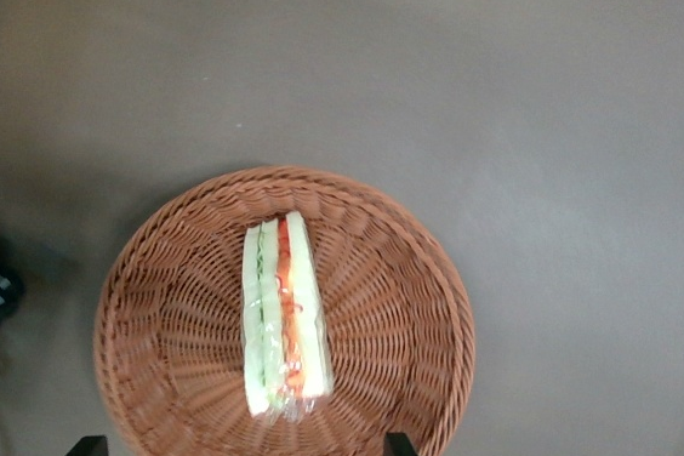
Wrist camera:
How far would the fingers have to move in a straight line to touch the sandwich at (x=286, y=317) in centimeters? 14.9 cm.
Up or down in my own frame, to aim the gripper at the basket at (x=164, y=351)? Down.
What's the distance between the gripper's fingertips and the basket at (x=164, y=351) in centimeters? 26.9 cm.
